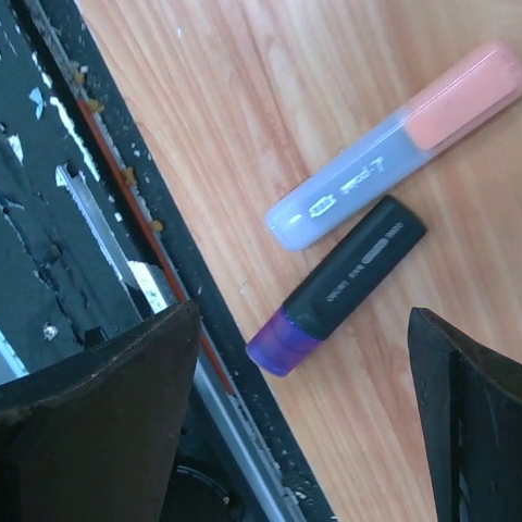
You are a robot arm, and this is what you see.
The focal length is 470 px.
If an object sitting exactly at the photo's centre swapped places with the peach-capped highlighter @ (483, 82), which way would that object move, left or right?
right
On a slide of this picture viewed from its reverse side, which way from the peach-capped highlighter @ (483, 82) is the purple cap @ (282, 345), right or left?
right
